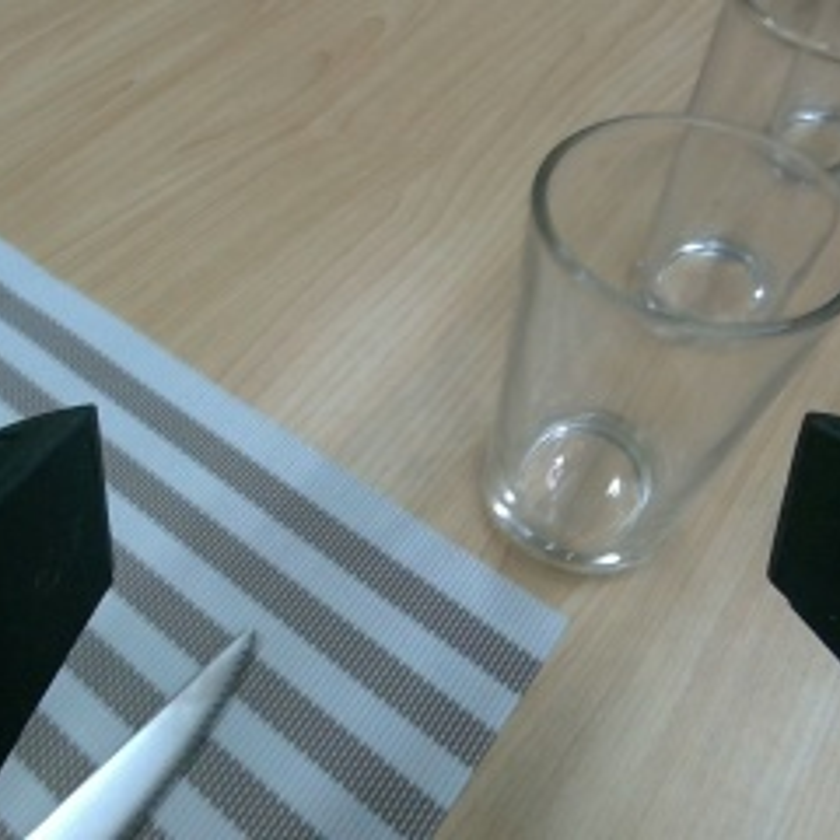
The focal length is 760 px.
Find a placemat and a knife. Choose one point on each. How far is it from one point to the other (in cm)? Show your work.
Placemat: at (264, 547), depth ≈ 22.4 cm
Knife: at (183, 729), depth ≈ 19.3 cm
Gap in the image plane ≈ 4.5 cm
Depth gap = 22.4 − 19.3 = 3.1 cm
Straight-line distance = √(gap in the image plane² + depth gap²) = √(4.5² + 3.1²) = 5.5 cm
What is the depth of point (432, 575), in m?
0.219
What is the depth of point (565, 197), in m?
0.165
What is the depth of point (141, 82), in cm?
36.2
